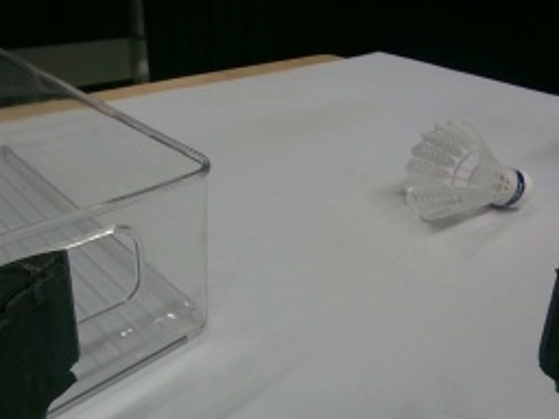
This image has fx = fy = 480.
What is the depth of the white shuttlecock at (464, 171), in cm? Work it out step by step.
Physical size ≈ 5.5 cm
Opposite edges: (457, 123), (471, 209)
Size in pixels = sqrt((471 - 457)^2 + (209 - 123)^2) = 87 px
Depth = focal length * physical size / size in pixels = 480 * 5.5 / 87 = 30.3 cm
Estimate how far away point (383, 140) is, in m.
0.42
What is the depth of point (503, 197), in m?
0.31
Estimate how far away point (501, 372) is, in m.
0.20
